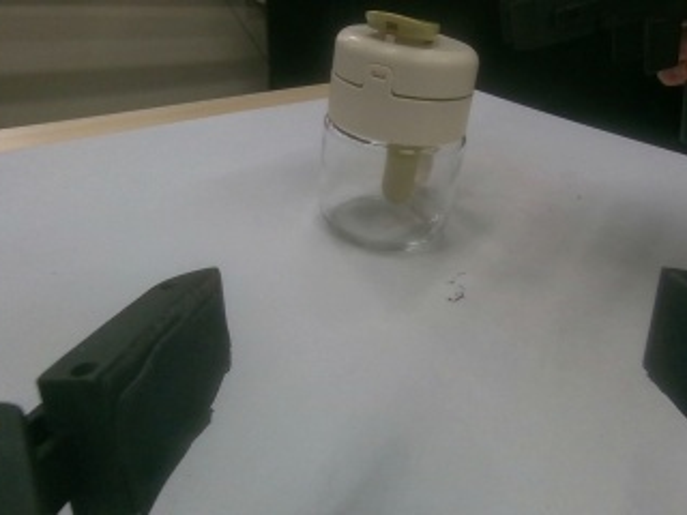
### Looking at this photo, what's the depth of point 213,142? Roughly is fine. Answer in a sentence.
Seen from the camera, point 213,142 lies at a depth of 0.39 meters.

### How far is point 627,31 from me, looking through this camera? Roughly is fine. Answer in a sentence.
The z-distance from the camera to point 627,31 is 0.25 meters.

### Need to know the nearer one: point 211,59 or point 481,350. Answer in a sentence.
From the camera's viewpoint, the closer of point 211,59 and point 481,350 is point 481,350.

### Depth of point 140,95 from the viewer? Roughly is fine. Answer in a sentence.
The estimated depth of point 140,95 from the camera is 1.52 meters.

